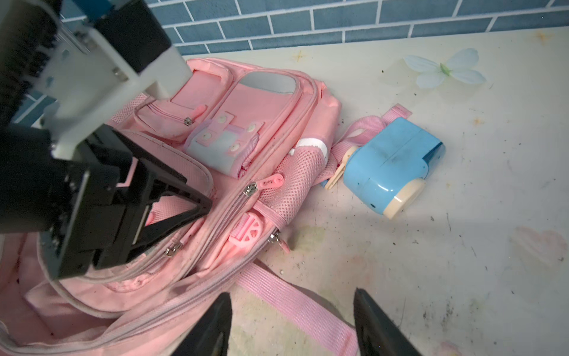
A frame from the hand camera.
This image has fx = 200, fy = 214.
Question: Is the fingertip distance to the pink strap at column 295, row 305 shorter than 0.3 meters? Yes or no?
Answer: Yes

